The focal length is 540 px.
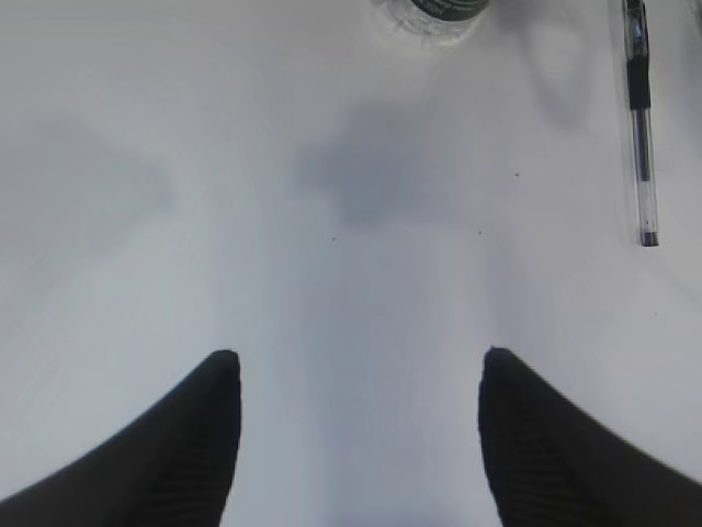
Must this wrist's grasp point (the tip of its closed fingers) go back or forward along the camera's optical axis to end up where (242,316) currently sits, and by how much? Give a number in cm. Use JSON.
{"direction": "forward", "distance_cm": 16.1}

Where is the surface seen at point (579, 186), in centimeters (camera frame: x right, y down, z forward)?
(13.5, -3.5, 32.2)

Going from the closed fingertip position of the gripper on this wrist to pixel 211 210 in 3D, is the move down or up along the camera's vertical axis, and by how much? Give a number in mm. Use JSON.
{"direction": "up", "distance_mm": 50}

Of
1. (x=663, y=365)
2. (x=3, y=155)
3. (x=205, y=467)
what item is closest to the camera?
(x=205, y=467)

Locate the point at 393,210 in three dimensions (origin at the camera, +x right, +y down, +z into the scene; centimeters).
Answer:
(2.3, -1.9, 29.8)

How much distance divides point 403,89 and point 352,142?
42 mm

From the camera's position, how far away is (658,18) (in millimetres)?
334

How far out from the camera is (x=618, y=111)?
1.075 ft

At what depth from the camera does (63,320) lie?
263 mm

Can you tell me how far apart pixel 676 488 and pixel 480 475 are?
0.263 m

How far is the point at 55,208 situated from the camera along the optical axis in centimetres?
26.2

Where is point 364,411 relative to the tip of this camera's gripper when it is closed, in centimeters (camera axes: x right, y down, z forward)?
(0.5, 5.9, 17.4)

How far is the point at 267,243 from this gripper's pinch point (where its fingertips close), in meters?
0.173

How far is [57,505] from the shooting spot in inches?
2.54

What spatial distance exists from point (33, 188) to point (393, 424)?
0.219m

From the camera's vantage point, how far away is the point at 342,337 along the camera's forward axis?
0.959ft

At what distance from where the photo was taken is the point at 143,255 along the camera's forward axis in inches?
10.66

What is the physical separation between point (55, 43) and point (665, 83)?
0.343 m

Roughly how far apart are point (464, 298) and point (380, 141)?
0.330ft

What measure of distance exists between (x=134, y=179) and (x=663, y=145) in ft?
1.008

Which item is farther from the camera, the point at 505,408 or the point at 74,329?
the point at 74,329

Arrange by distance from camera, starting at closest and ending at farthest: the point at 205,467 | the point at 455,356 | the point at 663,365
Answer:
the point at 205,467, the point at 455,356, the point at 663,365

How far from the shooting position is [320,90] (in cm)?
28.9

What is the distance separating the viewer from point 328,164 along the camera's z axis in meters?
0.290

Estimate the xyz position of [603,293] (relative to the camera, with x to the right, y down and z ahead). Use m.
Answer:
(0.151, 0.029, 0.326)

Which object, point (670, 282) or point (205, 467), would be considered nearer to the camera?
point (205, 467)

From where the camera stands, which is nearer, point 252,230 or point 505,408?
point 505,408
